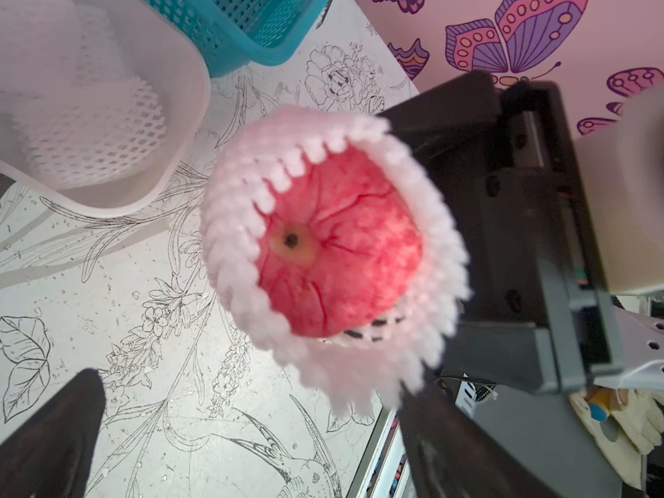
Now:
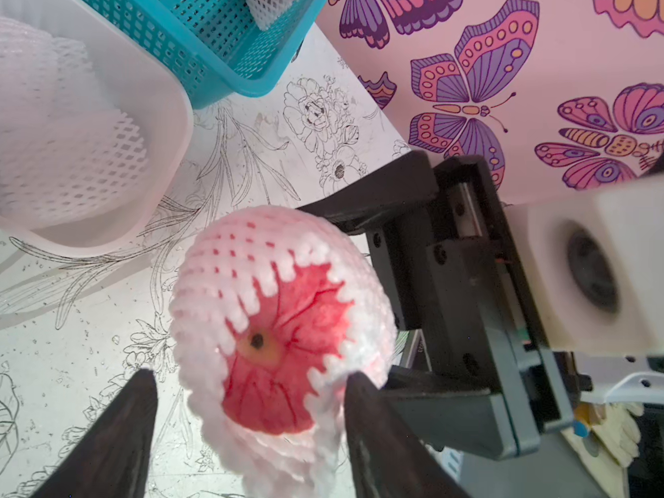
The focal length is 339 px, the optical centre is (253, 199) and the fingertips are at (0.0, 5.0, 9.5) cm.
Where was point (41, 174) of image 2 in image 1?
[66, 139]
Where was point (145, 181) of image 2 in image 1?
[163, 148]
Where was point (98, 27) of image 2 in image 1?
out of view
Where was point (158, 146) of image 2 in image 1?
[176, 114]
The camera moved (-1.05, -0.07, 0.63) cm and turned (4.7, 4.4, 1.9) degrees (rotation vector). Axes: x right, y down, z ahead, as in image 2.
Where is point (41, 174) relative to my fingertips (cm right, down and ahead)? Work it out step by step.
Match in image 1: (66, 139)
Lens distortion: small
Without the rotation = (66, 139) rotated by (-4.7, -4.4, -1.9) degrees = (31, 172)
Parallax in x = 31 − 41 = -10 px
Pixels from centre = 31 − 253 = -222 px
Depth = (focal length × move right − pixels from centre × move ahead) ÷ parallax = (339 × (-1.05) − (-222) × 0.63) ÷ (-10) = (-355.95 − (-139.86)) ÷ (-10) = -216.09 ÷ (-10) = 21.6 cm
Right of the camera ≈ -13.5 cm
Down from the camera ≈ -1.4 cm
Offset = (right, down, depth) − fingertips = (-13.5, -1.4, 21.6) − (0.0, 5.0, 9.5) = (-13.5, -6.4, 12.1) cm
Between the fingers? no
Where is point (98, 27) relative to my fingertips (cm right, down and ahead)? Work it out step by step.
Match in image 1: out of view, so can't triangulate
Depth by eye ≈ 25.9 cm
Right of the camera ≈ -11.8 cm
Down from the camera ≈ -12.3 cm
Offset = (right, down, depth) − fingertips = (-11.8, -12.3, 25.9) − (0.0, 5.0, 9.5) = (-11.8, -17.3, 16.4) cm
Between the fingers? no
